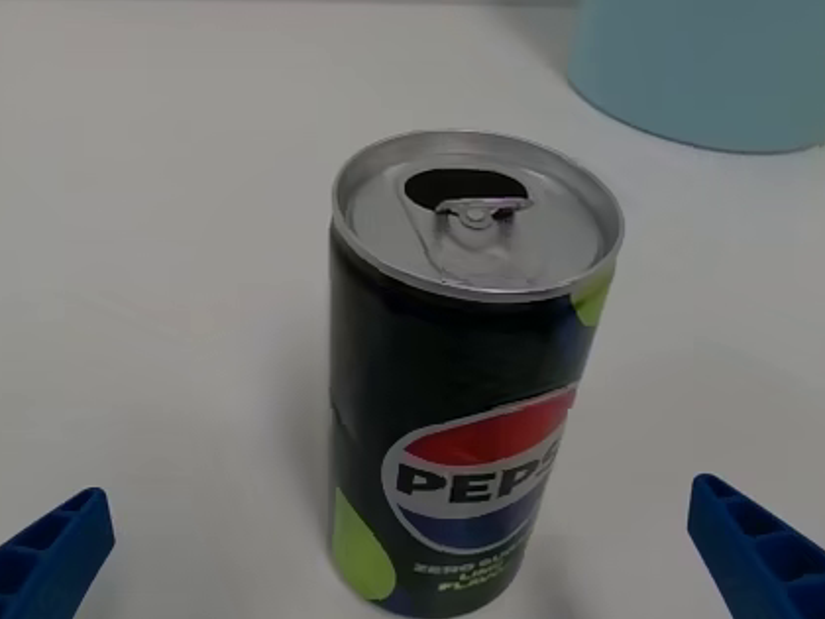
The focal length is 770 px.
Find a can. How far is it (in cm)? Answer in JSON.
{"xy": [470, 390], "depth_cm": 12.8}
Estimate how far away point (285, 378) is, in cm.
23.1
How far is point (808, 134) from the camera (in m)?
0.377
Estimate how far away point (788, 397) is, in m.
0.240
